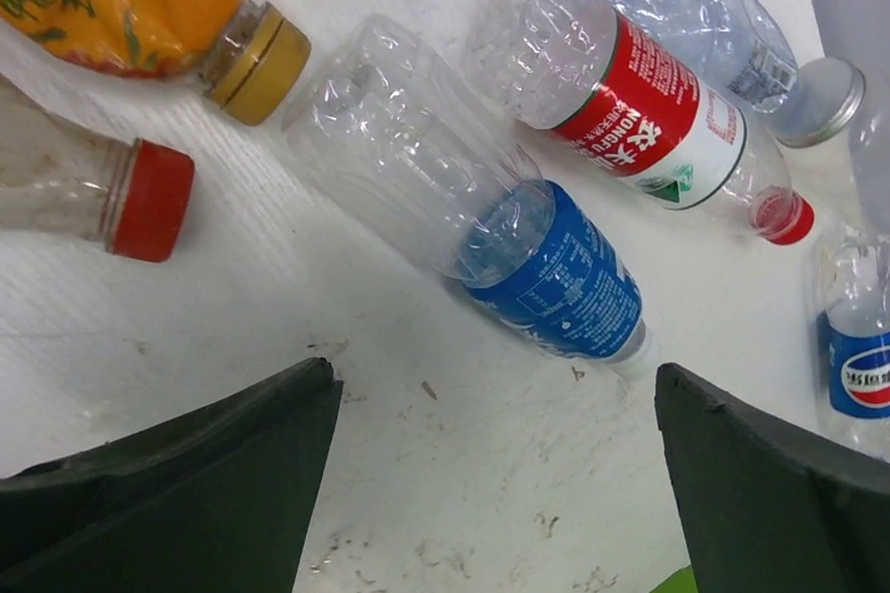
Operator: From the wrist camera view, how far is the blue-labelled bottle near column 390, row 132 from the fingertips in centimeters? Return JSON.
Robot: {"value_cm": 12.4}
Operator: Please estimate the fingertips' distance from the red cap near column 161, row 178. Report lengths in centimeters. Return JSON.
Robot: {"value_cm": 12.5}
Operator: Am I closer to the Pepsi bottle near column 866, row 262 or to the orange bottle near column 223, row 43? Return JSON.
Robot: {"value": "orange bottle"}
